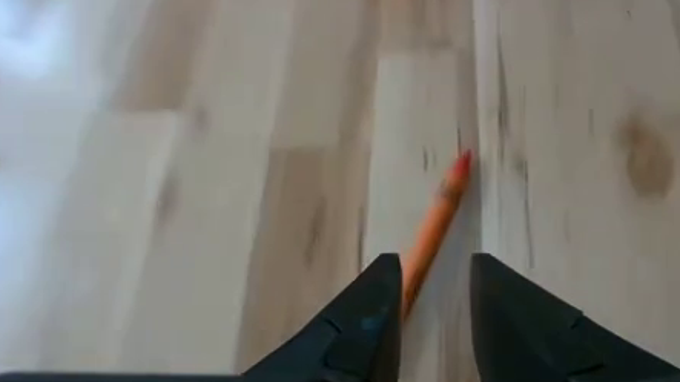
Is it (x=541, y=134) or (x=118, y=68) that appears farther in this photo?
(x=118, y=68)

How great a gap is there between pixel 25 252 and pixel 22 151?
51 millimetres

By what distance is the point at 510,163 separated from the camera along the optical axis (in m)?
0.19

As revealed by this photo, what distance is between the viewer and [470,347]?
166 mm

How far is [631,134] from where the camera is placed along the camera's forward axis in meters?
0.19

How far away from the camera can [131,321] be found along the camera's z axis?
0.19 meters

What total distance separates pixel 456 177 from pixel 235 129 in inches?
3.90

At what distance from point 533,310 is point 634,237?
12.4 centimetres

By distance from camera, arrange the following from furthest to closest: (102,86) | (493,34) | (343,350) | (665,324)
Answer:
(102,86) > (493,34) > (665,324) > (343,350)

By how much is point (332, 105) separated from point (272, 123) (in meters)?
0.03

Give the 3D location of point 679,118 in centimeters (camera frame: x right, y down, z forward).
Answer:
(13.7, -2.9, 18.7)

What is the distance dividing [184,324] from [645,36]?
226 millimetres

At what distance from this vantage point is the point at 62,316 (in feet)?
0.65

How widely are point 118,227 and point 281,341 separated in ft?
0.28

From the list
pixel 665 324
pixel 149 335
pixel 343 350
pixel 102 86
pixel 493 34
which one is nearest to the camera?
pixel 343 350

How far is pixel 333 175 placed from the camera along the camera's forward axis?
0.20 metres

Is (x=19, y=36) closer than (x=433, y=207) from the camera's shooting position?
No

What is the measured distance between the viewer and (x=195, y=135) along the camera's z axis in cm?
22.6

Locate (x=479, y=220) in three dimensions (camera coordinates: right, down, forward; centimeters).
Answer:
(5.3, 1.1, 18.5)

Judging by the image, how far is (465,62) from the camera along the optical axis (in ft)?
0.71

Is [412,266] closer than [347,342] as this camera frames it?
No

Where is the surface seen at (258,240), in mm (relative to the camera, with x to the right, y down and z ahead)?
(-31, 19, 198)

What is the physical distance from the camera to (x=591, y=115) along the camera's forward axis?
19.5 centimetres
